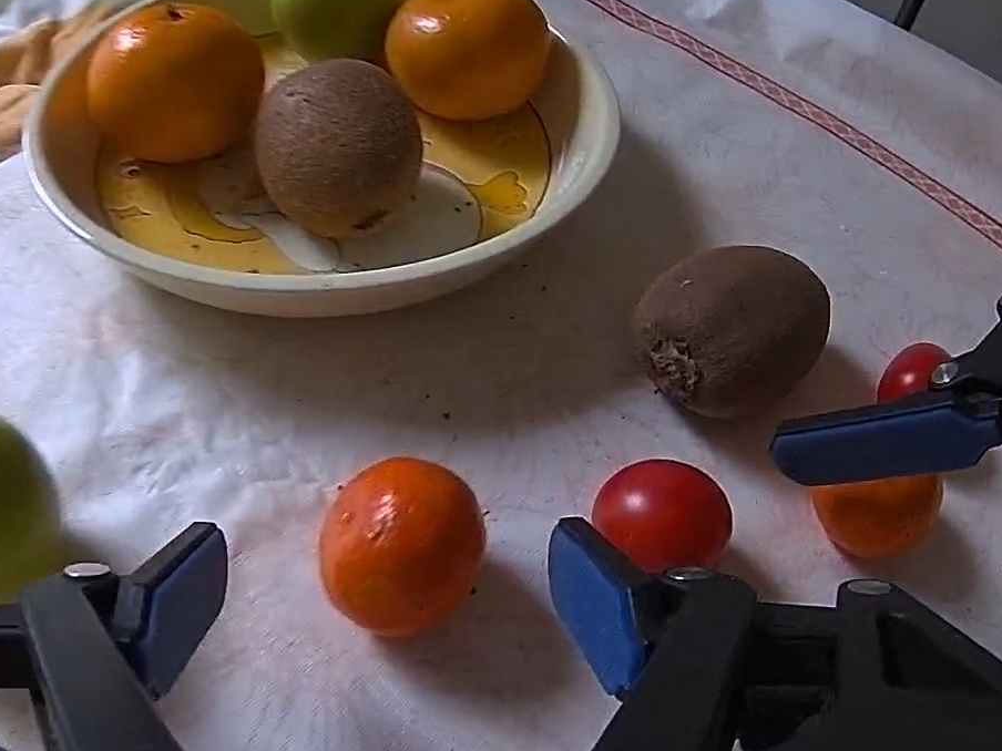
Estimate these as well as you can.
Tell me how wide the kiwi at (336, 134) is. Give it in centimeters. 5.0 cm
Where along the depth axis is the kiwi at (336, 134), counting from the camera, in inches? 9.1 in
